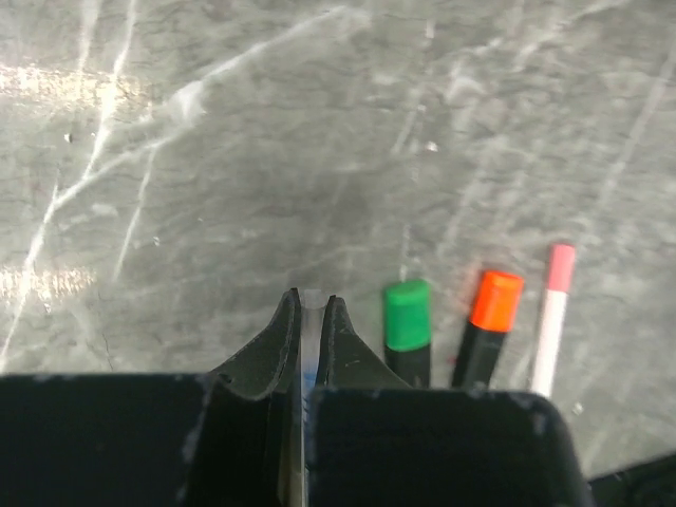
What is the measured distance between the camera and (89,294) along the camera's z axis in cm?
17.1

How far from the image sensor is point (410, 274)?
0.755 ft

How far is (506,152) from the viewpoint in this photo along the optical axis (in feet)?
0.776

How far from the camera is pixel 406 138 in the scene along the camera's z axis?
0.690 feet

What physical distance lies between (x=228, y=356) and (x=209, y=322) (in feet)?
0.066

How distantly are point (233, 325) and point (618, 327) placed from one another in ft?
0.956

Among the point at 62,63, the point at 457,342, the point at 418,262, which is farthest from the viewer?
the point at 457,342

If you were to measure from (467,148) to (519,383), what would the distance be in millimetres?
169

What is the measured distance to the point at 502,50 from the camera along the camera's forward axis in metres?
0.220

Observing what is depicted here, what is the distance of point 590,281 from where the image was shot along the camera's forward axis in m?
0.290

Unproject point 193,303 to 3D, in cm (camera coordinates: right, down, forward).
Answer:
(-6.5, 2.2, 18.9)

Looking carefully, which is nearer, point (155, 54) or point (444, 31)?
point (155, 54)

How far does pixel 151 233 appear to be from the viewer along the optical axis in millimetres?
175

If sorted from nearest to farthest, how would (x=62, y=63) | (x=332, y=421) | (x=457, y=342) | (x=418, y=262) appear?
(x=332, y=421)
(x=62, y=63)
(x=418, y=262)
(x=457, y=342)

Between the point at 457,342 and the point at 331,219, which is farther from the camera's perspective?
the point at 457,342

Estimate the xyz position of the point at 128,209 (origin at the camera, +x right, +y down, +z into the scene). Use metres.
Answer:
(-0.086, -0.019, 0.170)

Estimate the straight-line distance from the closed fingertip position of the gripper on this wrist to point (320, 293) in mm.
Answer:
62

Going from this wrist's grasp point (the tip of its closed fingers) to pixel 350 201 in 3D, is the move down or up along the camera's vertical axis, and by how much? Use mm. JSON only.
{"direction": "up", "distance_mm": 45}

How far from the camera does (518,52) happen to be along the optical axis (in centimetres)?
22.4

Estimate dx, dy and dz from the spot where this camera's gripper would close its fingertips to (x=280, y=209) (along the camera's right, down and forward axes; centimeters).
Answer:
(-2.0, -4.0, 4.5)

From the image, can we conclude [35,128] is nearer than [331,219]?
Yes

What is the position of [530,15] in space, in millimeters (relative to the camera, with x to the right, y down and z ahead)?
(106, -131, 222)

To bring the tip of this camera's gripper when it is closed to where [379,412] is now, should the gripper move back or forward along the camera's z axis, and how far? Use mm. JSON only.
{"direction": "back", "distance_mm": 117}

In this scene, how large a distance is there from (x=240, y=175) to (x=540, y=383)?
0.243m

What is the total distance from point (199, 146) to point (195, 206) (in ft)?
0.084

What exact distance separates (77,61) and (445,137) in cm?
16.8

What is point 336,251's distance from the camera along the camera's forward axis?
210 millimetres
